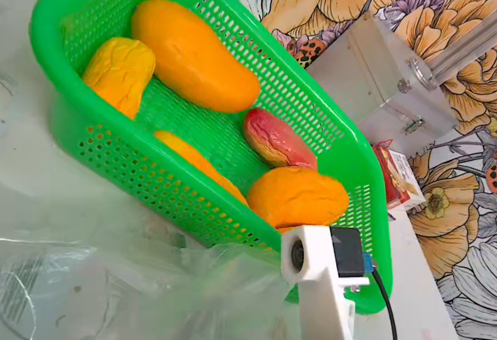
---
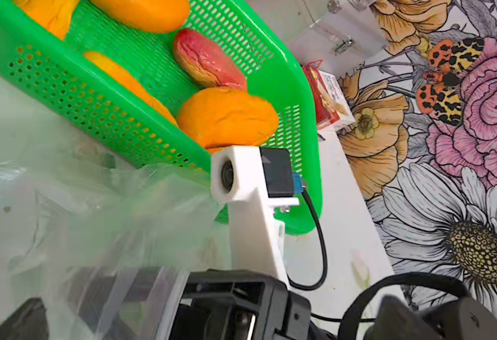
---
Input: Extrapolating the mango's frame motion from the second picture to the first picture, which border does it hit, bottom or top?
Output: bottom
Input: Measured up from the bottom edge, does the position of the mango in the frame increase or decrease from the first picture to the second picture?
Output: increase
